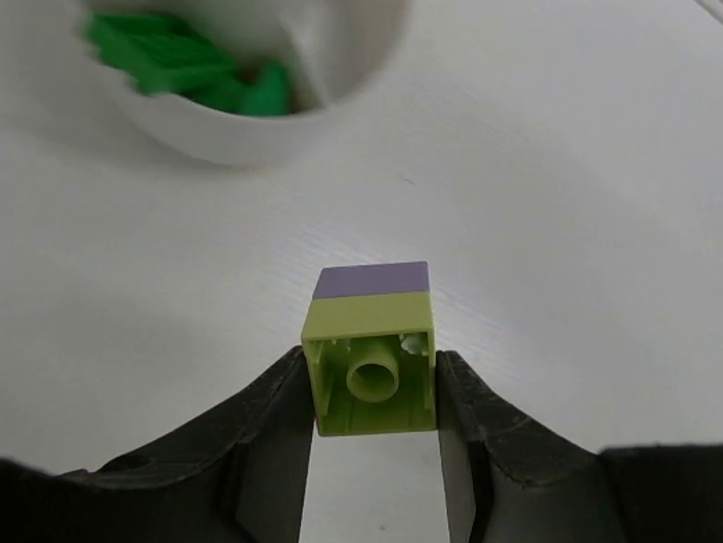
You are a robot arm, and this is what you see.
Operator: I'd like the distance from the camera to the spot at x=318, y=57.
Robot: 0.334 meters
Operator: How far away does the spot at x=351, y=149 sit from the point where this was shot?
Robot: 0.340 meters
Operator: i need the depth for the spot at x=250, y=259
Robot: 0.313 meters
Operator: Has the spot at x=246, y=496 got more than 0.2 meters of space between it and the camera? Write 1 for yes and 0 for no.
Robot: 0
